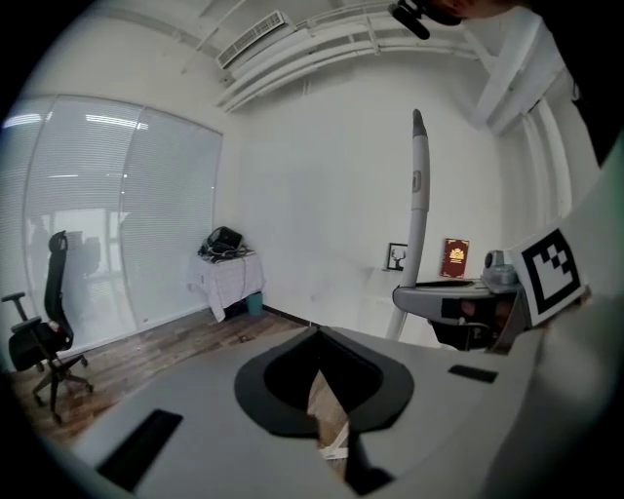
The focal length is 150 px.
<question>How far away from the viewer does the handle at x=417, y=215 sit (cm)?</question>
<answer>14 centimetres</answer>
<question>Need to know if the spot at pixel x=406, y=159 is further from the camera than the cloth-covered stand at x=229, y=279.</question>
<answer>no</answer>
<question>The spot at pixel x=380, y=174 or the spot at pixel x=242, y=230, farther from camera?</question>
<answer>the spot at pixel x=242, y=230</answer>
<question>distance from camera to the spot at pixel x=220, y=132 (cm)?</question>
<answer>146 centimetres</answer>
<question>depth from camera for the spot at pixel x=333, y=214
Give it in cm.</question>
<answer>123 centimetres</answer>
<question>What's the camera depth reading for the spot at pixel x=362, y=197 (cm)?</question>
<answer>111 centimetres</answer>
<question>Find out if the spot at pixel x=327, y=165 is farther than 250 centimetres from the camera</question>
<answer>no</answer>
